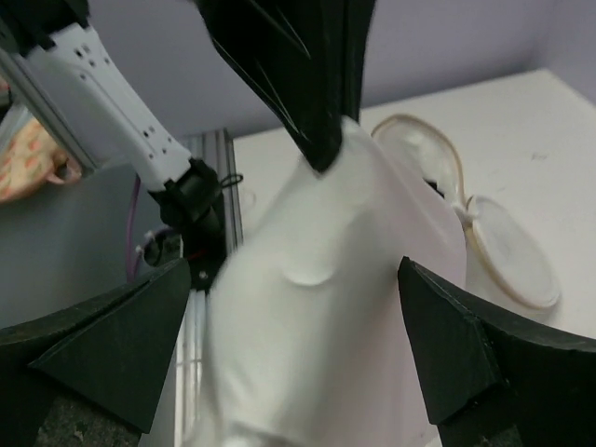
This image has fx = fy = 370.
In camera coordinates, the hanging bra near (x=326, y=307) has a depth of 13 centimeters.
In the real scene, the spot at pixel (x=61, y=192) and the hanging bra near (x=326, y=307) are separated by 81 centimeters, point to point.
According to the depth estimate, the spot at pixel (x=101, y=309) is 9 centimeters from the camera.
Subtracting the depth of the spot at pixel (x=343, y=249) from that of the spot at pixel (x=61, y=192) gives 62 centimeters.
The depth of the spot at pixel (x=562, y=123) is 69 centimeters.
